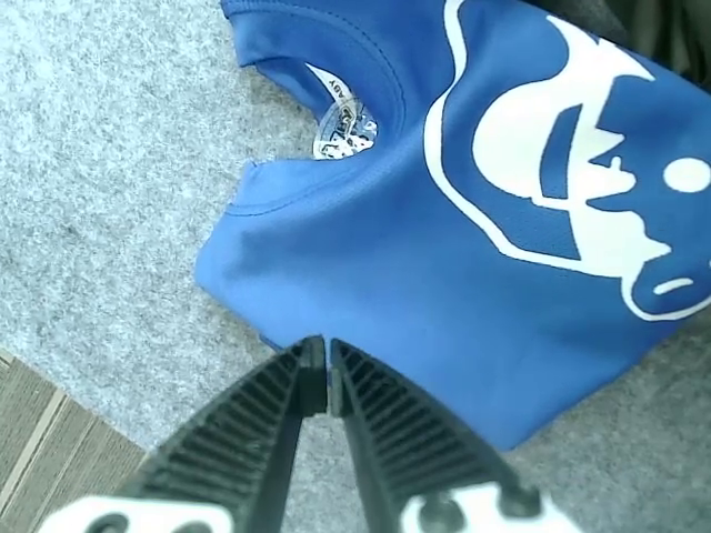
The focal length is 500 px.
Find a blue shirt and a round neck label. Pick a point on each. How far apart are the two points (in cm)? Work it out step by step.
Blue shirt: at (514, 243), depth ≈ 17.3 cm
Round neck label: at (347, 133), depth ≈ 20.5 cm
Offset in the image plane ≈ 7.5 cm
Depth offset = 20.5 - 17.3 = 3.2 cm
Straight-line distance = √(offset in the image plane² + depth offset²) = √(7.5² + 3.2²) = 8.2 cm
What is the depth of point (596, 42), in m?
0.147
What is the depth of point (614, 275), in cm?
16.2
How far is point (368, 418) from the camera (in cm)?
10.0
